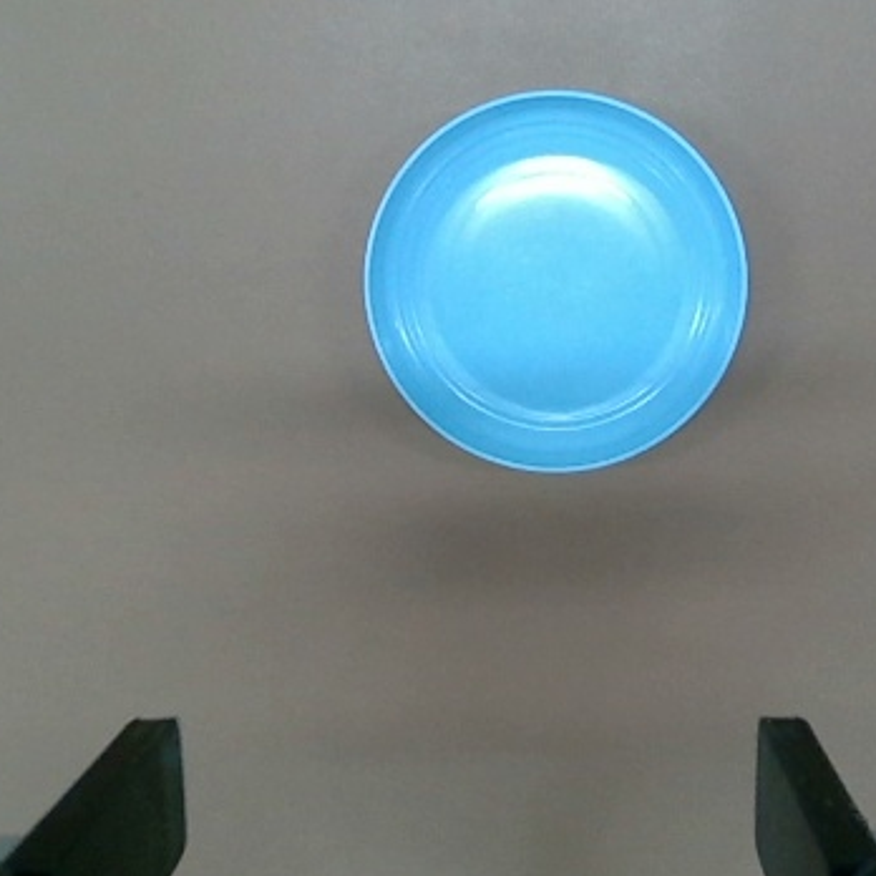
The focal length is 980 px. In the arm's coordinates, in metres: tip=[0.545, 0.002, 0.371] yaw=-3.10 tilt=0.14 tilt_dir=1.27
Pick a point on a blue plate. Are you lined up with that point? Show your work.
Blue plate: at (557, 283)
Where the gripper would land: (548, 332)
Error right in the picture ≈ 0.006 m
Error up in the picture ≈ 0.026 m
Picture right, in the arm's axes = (cos(yaw), sin(yaw)) = (cos(-3.10), sin(-3.10)) = (-0.999, -0.042)
Picture up, in the arm's axes = (-sin(yaw), cos(yaw)) = (0.042, -0.999)
Move = error right · picture right + error up · picture up = 0.006 · (-0.999, -0.042) + 0.026 · (0.042, -0.999) = (-0.005, -0.026) m
Target = tip + move = (0.545, 0.002) + (-0.005, -0.026) = (0.540, -0.024) m
Length of the move = √((-0.005)² + (-0.026)²) = 0.026 m
Lined up (within 0.02 m)? 0.026 ≥ 0.02, so no
